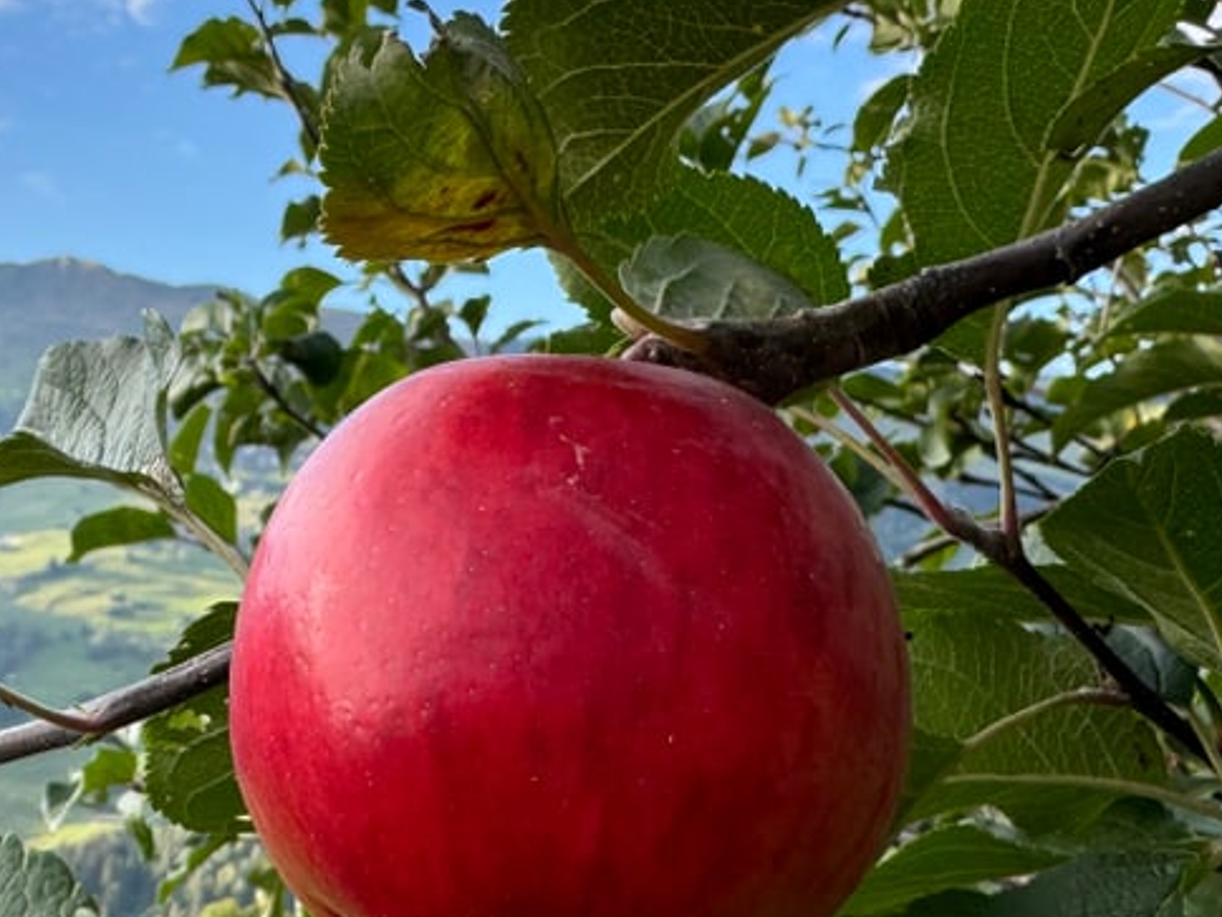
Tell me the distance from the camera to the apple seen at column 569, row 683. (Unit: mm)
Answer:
282mm
